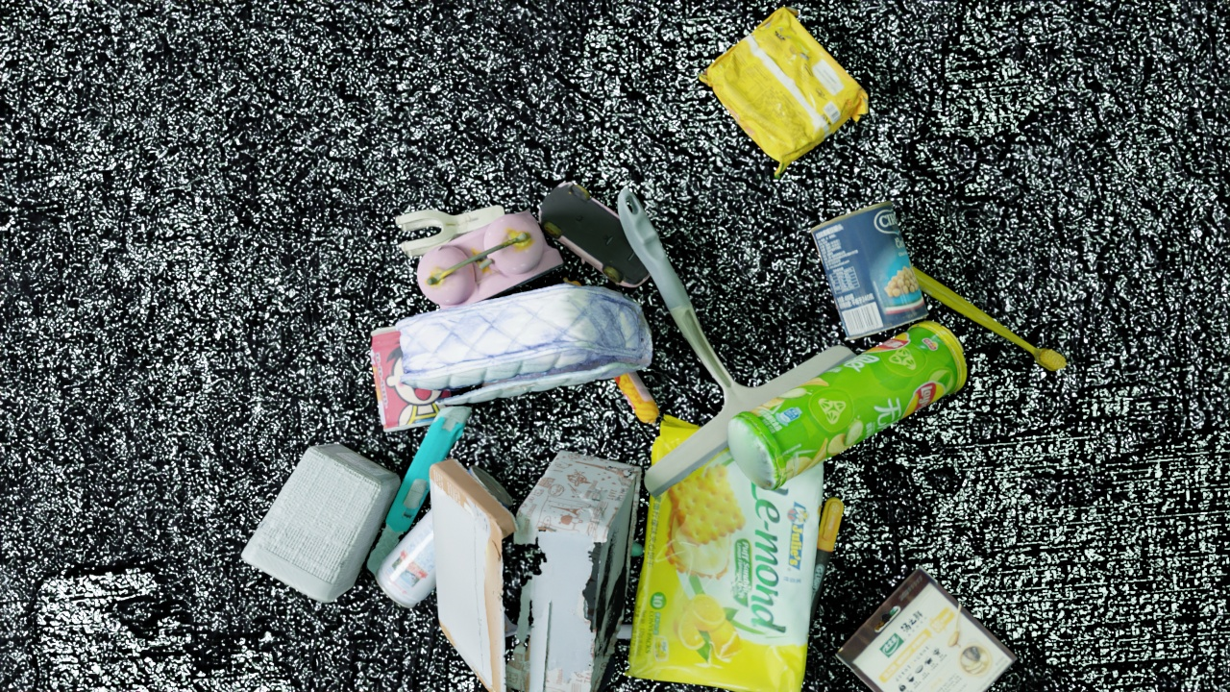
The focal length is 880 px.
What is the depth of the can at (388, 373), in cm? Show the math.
Edges: (393, 327), (393, 431)
Real size across the line of sight: about 9.6 cm
Apparent size = 431 - 327 = 104 px
Depth = focal length * real size / apparent size = 880 * 9.6 / 104 = 81.2 cm
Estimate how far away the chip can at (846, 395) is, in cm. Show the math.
Edges: (735, 462), (962, 347)
Real size across the line of sight: about 22.4 cm
Apparent size = sqrt((962 - 735)^2 + (462 - 347)^2) = 254 px
Depth = focal length * real size / apparent size = 880 * 22.4 / 254 = 77.6 cm
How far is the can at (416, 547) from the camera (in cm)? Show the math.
Edges: (496, 480), (388, 597)
Real size across the line of sight: about 14.8 cm
Apparent size = sqrt((496 - 388)^2 + (597 - 480)^2) = 159 px
Depth = focal length * real size / apparent size = 880 * 14.8 / 159 = 81.9 cm
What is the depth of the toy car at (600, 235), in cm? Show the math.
Edges: (544, 198), (649, 276)
Real size across the line of sight: about 12.4 cm
Apparent size = sqrt((649 - 544)^2 + (276 - 198)^2) = 131 px
Depth = focal length * real size / apparent size = 880 * 12.4 / 131 = 83.3 cm
